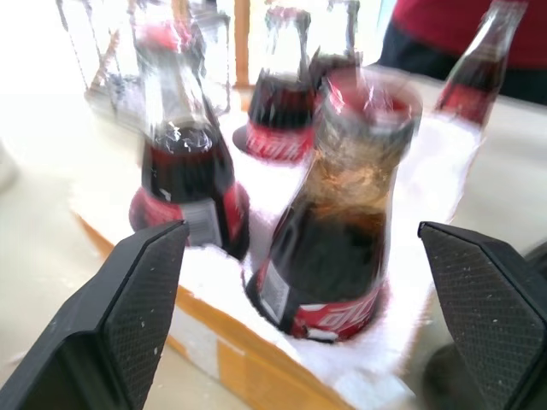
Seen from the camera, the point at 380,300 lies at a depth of 14.9 cm.
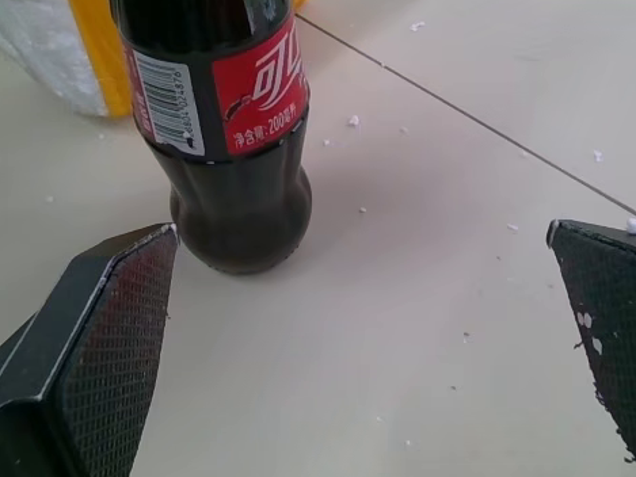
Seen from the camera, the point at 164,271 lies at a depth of 9.2 cm.
